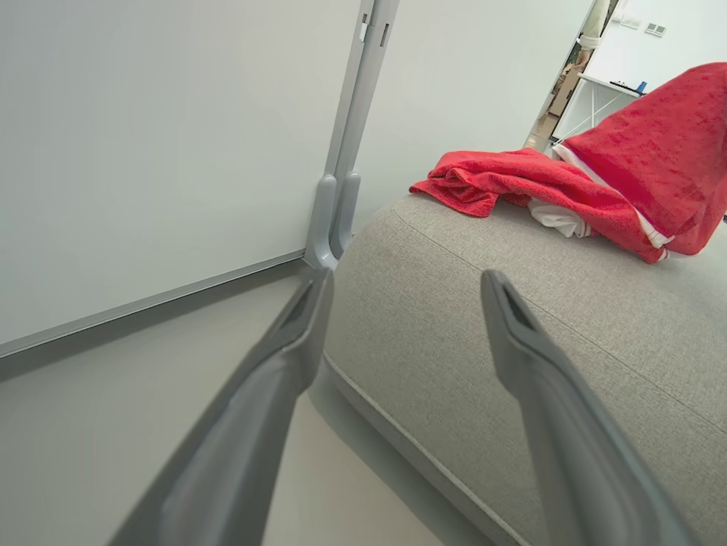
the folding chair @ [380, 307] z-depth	Folding chair not visible
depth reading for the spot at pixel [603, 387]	28.7 centimeters
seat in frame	True
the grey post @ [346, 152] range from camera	67.9 centimeters
